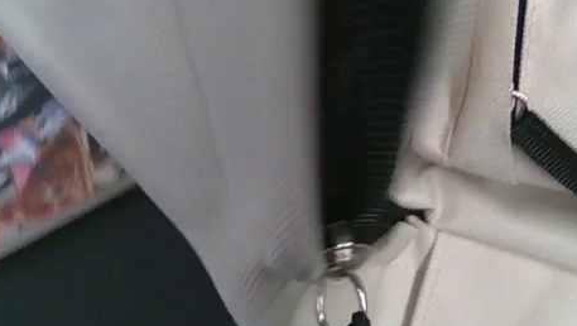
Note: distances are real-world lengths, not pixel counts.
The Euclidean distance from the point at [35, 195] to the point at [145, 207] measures 5.2 cm.
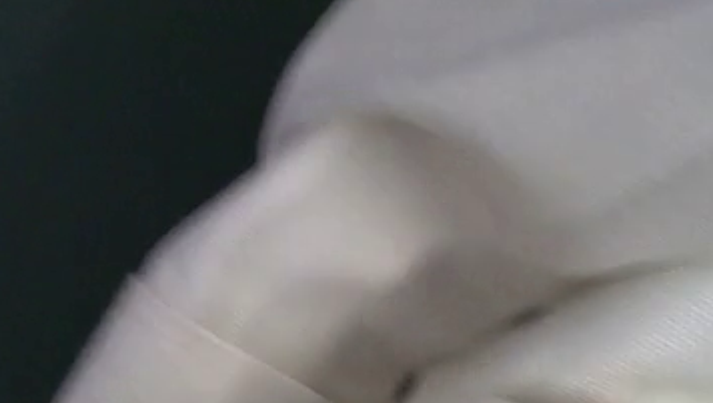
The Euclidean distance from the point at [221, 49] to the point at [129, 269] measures 6.4 cm.
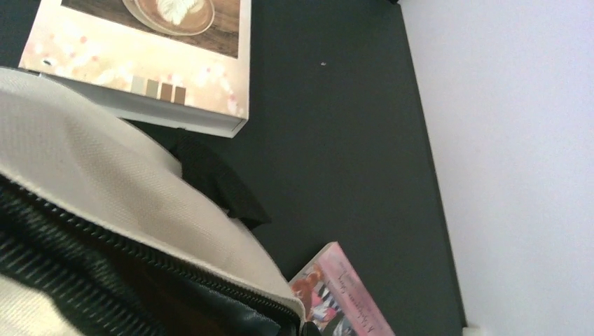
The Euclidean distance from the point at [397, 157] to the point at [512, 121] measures 15.3 cm.
